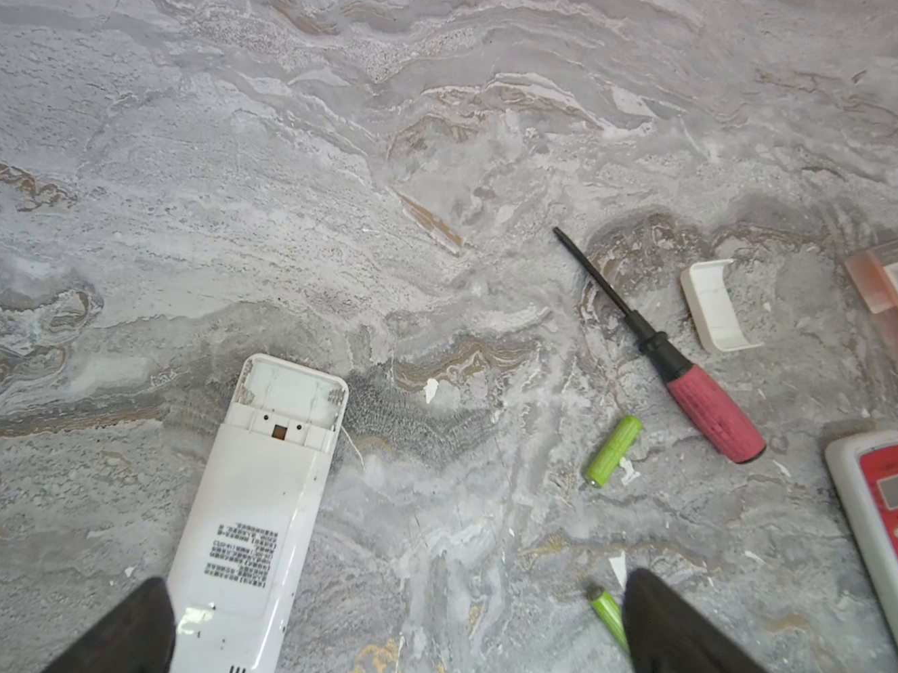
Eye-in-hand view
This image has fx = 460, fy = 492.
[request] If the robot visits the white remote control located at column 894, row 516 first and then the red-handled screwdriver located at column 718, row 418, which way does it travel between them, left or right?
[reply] Left.
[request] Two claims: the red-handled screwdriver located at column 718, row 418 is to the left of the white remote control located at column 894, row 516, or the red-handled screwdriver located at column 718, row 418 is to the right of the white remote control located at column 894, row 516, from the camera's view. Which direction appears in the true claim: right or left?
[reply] Left.
